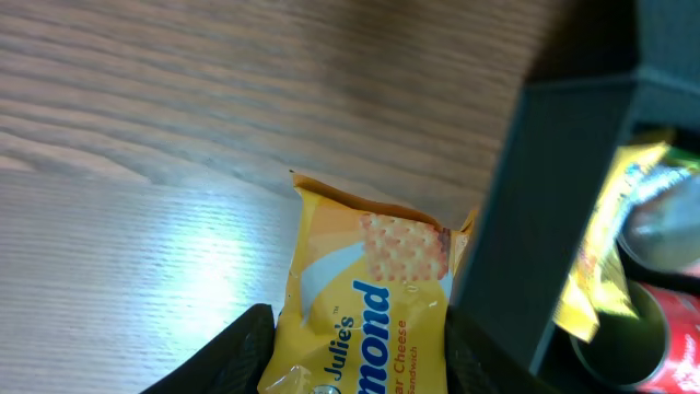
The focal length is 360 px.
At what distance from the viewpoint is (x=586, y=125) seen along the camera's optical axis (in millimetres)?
167

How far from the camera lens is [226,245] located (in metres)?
0.220

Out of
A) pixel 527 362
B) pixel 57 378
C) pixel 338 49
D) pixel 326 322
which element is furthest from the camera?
pixel 57 378

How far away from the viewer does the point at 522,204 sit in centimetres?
20.2

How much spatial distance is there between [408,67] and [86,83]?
176 mm

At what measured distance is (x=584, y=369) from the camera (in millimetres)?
242

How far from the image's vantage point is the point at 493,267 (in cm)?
21.7

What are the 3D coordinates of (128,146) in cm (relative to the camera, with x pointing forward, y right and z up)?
(19.8, -12.6, 2.9)

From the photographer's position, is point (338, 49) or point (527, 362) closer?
point (527, 362)

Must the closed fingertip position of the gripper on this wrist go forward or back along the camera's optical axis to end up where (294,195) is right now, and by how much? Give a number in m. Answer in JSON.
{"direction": "forward", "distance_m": 0.122}

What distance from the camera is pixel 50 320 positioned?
21.7 cm

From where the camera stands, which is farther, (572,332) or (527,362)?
(572,332)

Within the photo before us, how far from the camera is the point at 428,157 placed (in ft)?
0.731

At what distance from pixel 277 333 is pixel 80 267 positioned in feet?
0.647

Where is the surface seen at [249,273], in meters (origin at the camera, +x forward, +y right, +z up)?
(0.226, -0.066, -0.048)

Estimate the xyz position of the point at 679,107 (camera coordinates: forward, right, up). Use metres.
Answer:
(0.160, 0.149, 0.041)

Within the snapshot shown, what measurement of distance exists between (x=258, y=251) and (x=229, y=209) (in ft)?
0.105

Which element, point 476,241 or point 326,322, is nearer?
point 326,322

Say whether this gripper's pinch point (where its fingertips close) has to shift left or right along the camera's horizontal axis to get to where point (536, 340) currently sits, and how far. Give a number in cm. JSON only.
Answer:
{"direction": "right", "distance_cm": 9.2}

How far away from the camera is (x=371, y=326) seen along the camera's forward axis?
2.94 inches

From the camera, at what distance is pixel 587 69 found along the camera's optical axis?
6.93 inches

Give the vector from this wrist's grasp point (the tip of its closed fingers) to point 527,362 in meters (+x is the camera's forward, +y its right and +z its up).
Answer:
(0.082, 0.089, -0.050)

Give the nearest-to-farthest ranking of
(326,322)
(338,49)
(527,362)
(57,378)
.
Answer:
(326,322), (527,362), (338,49), (57,378)

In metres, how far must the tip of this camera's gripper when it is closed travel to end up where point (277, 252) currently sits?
0.138

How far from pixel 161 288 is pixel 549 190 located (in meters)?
0.233

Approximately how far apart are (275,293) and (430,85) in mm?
163

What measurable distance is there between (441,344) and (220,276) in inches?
7.14
